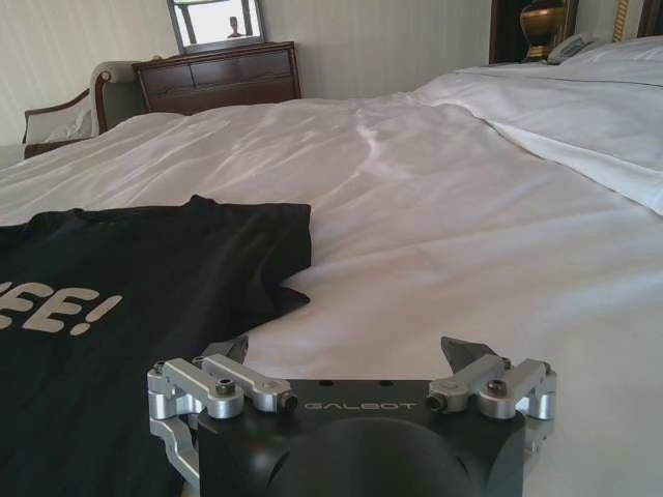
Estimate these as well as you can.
please estimate depth for the surface at (x=450, y=163) -> 0.567 metres
please estimate depth for the surface at (x=524, y=185) -> 0.440 metres
please estimate depth for the surface at (x=408, y=28) -> 3.120 metres
please estimate depth for the surface at (x=220, y=80) -> 2.813 metres
please estimate depth for the surface at (x=571, y=114) -> 0.575 metres
please estimate depth for the surface at (x=238, y=35) -> 3.081 metres
